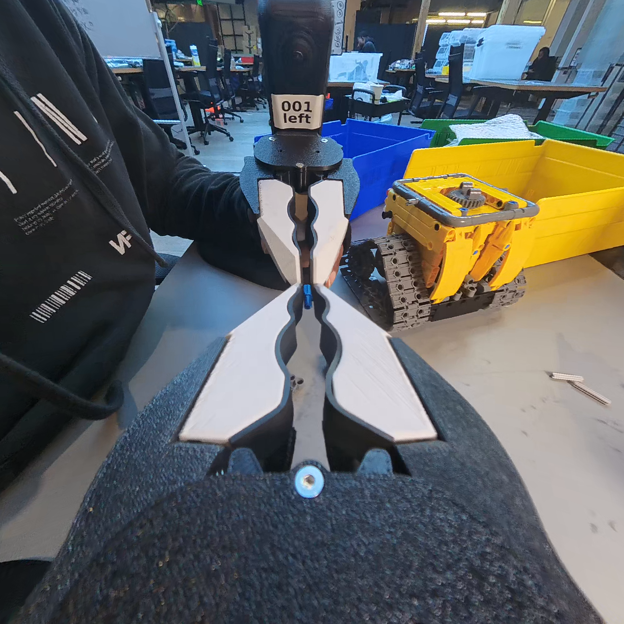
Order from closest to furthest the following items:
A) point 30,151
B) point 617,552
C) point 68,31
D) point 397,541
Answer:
point 397,541 → point 617,552 → point 30,151 → point 68,31

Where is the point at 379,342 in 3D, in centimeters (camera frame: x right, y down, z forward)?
(2.4, 1.1, 9.4)

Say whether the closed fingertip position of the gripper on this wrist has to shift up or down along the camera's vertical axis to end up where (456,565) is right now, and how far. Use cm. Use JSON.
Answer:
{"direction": "down", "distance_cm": 5.5}

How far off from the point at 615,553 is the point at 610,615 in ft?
0.100

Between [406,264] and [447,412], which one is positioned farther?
[406,264]

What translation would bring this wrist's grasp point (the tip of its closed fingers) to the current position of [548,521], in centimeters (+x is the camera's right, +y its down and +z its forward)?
(14.0, 13.8, 0.2)

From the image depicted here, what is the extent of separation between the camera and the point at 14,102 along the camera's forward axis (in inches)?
6.69

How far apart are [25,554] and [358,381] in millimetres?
211

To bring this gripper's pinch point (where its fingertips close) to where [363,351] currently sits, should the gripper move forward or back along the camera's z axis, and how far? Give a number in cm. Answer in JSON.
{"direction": "back", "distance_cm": 6.3}

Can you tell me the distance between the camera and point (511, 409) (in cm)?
20.5

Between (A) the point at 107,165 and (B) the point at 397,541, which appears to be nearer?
(B) the point at 397,541

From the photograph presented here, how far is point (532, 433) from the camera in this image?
191 millimetres

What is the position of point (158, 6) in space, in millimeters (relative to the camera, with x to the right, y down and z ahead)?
(-2677, -5334, 4573)

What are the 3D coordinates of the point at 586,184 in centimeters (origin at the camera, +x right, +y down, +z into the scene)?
(43.8, -20.4, 41.8)

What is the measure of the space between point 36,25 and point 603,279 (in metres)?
0.628

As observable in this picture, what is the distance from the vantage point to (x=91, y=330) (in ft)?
0.715

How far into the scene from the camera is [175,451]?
2.38 inches

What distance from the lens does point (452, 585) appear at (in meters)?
0.040

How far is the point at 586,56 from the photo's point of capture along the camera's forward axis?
380.2 cm

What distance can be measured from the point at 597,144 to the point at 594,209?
336mm

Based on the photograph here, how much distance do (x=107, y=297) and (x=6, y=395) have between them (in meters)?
0.094

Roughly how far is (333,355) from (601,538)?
0.198 meters

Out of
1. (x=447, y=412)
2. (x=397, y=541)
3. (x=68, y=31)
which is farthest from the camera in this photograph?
(x=68, y=31)

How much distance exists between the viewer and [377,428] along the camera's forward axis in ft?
0.215

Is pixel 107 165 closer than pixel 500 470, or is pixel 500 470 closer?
pixel 500 470

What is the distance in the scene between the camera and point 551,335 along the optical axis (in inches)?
10.29

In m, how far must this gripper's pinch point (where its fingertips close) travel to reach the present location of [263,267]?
0.177
